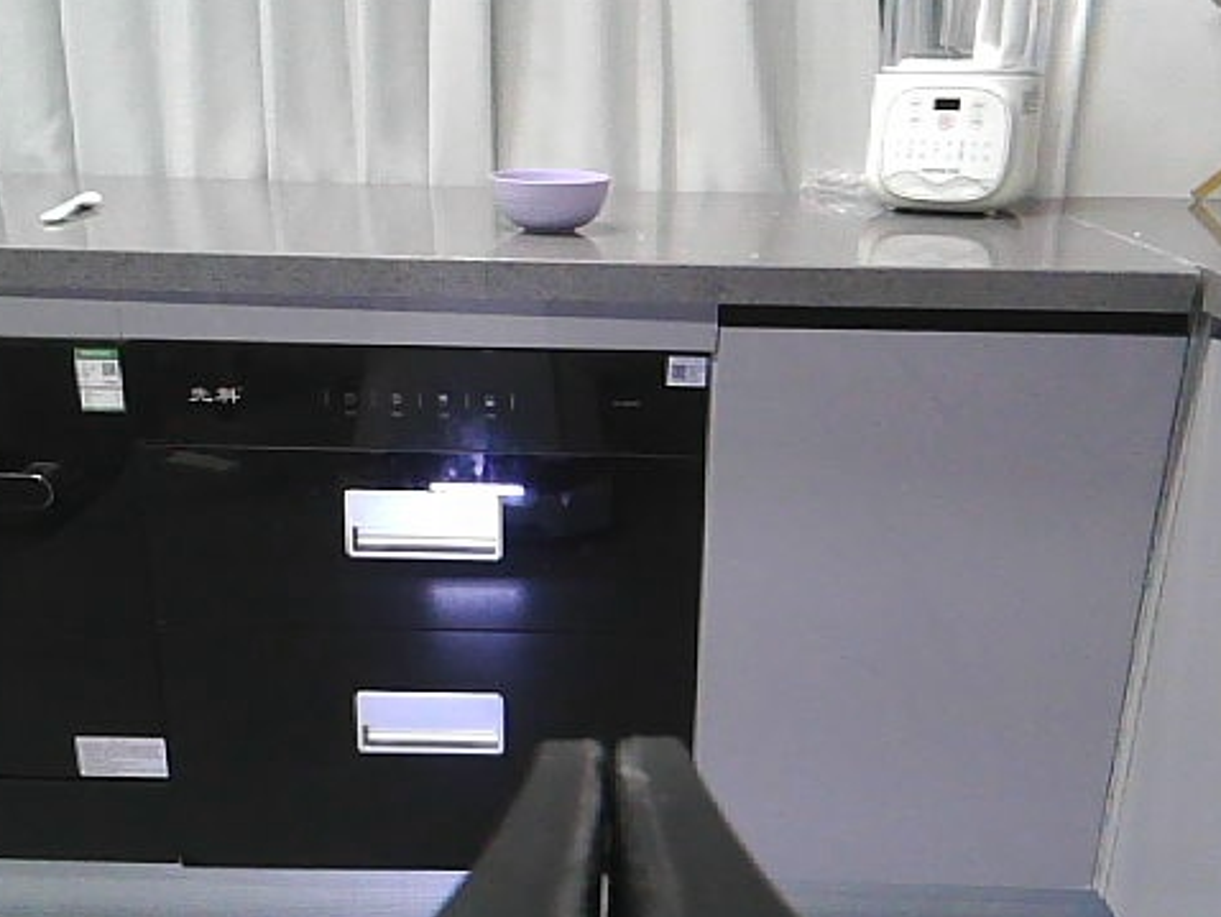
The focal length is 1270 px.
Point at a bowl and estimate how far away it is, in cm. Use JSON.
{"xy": [545, 200], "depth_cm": 132.1}
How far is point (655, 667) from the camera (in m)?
1.38
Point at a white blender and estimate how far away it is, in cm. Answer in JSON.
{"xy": [964, 6], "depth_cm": 158.1}
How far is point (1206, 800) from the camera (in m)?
1.19
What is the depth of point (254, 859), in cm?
148.2
